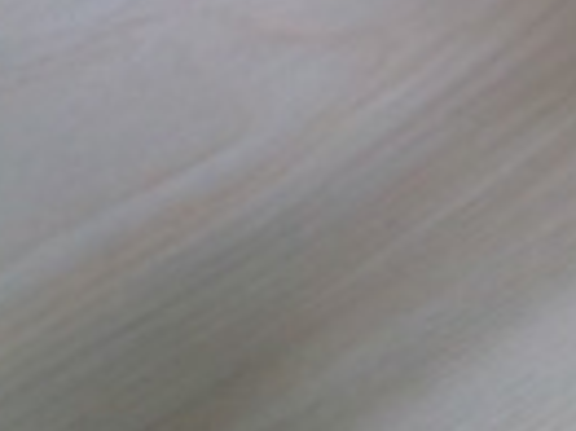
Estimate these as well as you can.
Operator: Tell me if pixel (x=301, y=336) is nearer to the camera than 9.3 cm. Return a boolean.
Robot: False
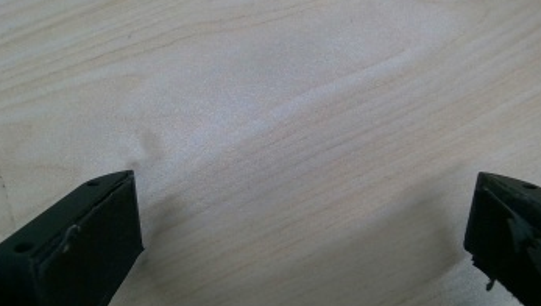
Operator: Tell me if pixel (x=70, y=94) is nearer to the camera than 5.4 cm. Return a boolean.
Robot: False
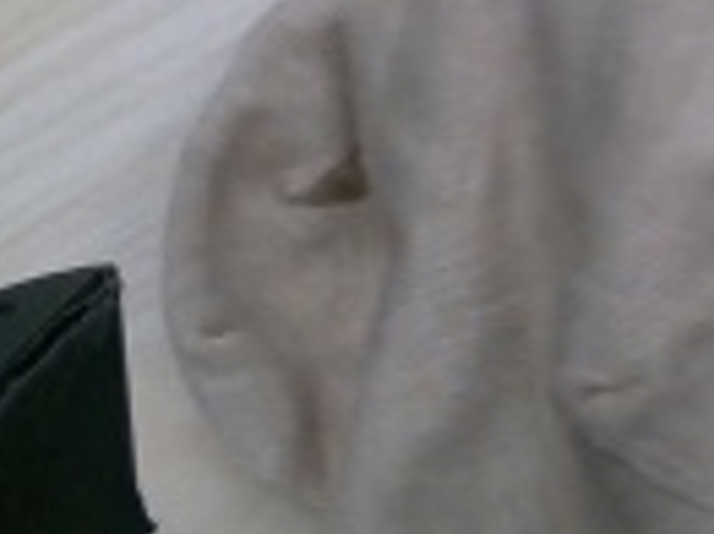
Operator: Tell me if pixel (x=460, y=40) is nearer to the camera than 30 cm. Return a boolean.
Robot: True
